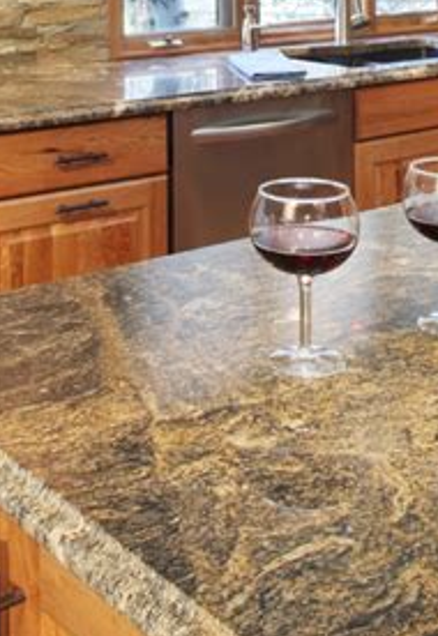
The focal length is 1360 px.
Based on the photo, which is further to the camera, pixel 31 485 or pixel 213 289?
pixel 213 289

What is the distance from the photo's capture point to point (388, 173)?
4.04 m

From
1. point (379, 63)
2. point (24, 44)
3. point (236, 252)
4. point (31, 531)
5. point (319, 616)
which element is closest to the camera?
point (319, 616)

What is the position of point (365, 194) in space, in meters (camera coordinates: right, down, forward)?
(0.43, -0.36, 3.96)

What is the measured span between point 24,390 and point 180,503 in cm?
30

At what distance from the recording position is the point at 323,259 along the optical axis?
131cm

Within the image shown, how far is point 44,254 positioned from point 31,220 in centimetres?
9

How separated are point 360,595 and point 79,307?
753 millimetres

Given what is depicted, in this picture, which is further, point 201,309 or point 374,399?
point 201,309

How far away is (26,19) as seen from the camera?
3.96 m

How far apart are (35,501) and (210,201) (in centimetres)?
252

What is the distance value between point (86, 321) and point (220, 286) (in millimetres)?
226

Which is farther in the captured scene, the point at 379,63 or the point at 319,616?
the point at 379,63

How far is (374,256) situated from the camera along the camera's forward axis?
6.06 ft

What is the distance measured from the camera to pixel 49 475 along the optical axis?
3.60 ft

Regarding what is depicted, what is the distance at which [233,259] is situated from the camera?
1.84 m

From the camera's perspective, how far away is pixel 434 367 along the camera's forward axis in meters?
1.37

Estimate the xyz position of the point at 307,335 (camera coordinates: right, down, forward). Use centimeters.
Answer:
(9, 2, 141)

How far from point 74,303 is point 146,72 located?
2.44m

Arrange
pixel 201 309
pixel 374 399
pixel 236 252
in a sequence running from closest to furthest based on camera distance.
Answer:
pixel 374 399 → pixel 201 309 → pixel 236 252

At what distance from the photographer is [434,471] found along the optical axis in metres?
1.11

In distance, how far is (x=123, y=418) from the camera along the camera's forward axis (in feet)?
4.04

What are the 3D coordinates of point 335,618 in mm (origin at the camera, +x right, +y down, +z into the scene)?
(74, 191, 880)
